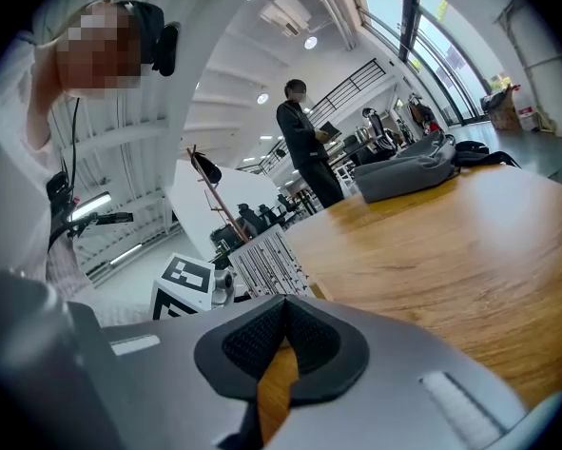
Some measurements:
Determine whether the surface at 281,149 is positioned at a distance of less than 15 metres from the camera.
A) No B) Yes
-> B) Yes
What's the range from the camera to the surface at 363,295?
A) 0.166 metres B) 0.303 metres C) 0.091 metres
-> A) 0.166 metres
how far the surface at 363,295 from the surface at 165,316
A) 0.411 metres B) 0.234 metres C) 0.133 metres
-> B) 0.234 metres
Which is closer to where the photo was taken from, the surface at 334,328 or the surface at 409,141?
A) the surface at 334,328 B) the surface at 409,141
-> A) the surface at 334,328
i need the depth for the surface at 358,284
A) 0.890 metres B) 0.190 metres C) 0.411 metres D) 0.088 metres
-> B) 0.190 metres
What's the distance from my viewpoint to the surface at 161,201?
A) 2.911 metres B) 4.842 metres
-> A) 2.911 metres
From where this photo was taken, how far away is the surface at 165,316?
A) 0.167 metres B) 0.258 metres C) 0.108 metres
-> C) 0.108 metres
